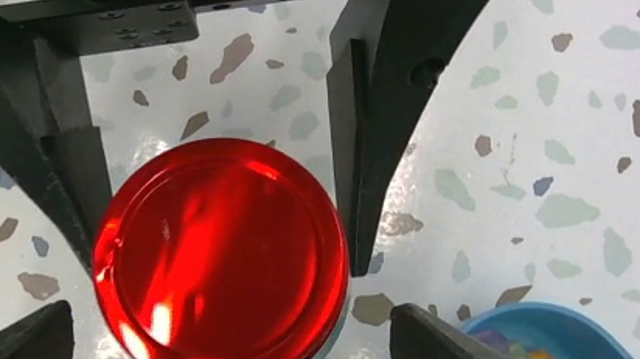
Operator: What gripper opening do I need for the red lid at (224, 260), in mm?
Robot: 62 mm.
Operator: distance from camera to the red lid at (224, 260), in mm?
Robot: 147 mm.
